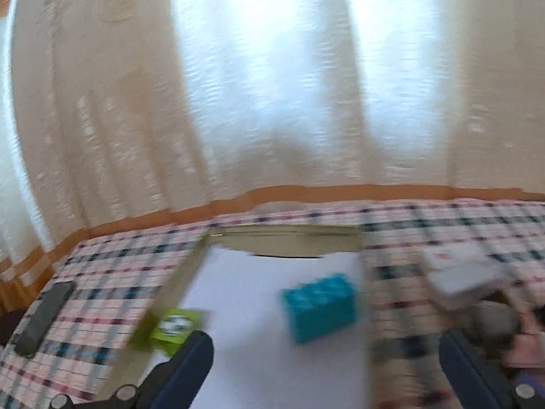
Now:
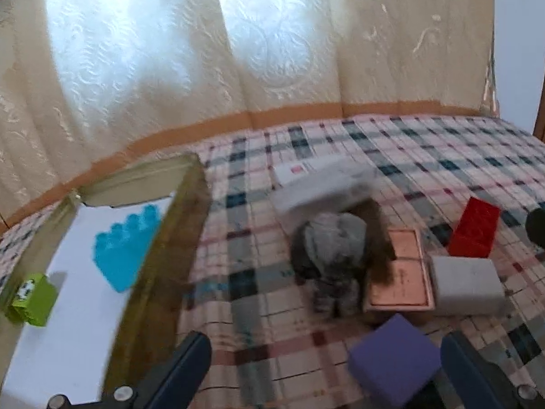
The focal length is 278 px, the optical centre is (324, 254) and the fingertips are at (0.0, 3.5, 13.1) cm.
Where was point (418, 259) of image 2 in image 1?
[532, 334]
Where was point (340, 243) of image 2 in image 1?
[501, 325]
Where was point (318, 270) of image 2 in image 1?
[482, 341]
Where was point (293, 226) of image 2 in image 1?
[456, 306]
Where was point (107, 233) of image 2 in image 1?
[297, 291]
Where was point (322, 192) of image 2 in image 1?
[474, 282]
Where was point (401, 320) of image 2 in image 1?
[525, 374]
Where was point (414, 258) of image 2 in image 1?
[530, 333]
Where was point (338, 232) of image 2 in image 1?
[500, 317]
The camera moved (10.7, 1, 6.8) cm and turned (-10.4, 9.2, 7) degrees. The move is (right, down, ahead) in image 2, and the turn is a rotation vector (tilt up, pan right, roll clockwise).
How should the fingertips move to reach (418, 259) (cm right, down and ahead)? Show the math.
Match in image 1: (532, 334)
Lens distortion: too large to triangulate
Estimated depth ≈ 17.5 cm
Right of the camera ≈ 6.1 cm
Down from the camera ≈ 0.3 cm
Offset = (right, down, depth) - fingertips = (6.1, 0.3, 17.5) - (0.0, 3.5, 13.1) = (6.1, -3.2, 4.4) cm
Between the fingers? no
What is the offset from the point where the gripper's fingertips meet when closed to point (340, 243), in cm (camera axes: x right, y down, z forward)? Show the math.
Match in image 1: (501, 325)
Lens distortion: too large to triangulate
Estimated depth ≈ 14.6 cm
Right of the camera = (x - centre x) × depth / focal length = (340 - 324) × 14.6 / 278 = 0.8 cm
Down from the camera = (y - centre y) × depth / focal length = (243 - 254) × 14.6 / 278 = -0.6 cm
Offset = (right, down, depth) - fingertips = (0.8, -0.6, 14.6) - (0.0, 3.5, 13.1) = (0.8, -4.1, 1.5) cm
Between the fingers? no
